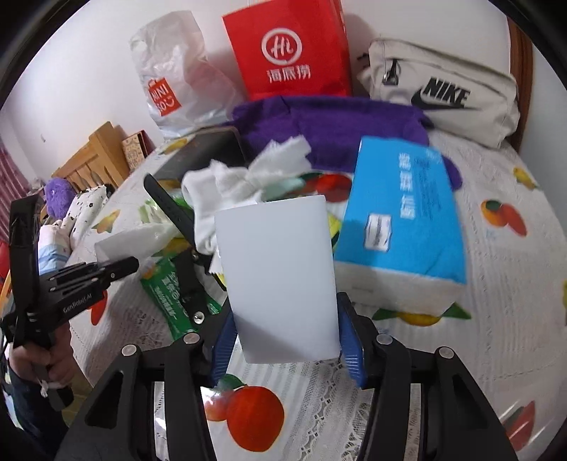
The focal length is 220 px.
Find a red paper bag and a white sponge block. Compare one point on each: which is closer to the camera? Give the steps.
Red paper bag: at (287, 53), depth: about 31.5 cm
White sponge block: at (276, 273), depth: about 9.5 cm
Depths: 9.5 < 31.5
Closer to the camera: white sponge block
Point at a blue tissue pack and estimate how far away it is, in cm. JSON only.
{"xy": [400, 213], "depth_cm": 12.8}
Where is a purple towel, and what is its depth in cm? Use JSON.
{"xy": [333, 128], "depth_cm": 32.9}
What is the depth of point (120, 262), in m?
0.173
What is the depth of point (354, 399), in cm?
11.3
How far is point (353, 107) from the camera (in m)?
0.350
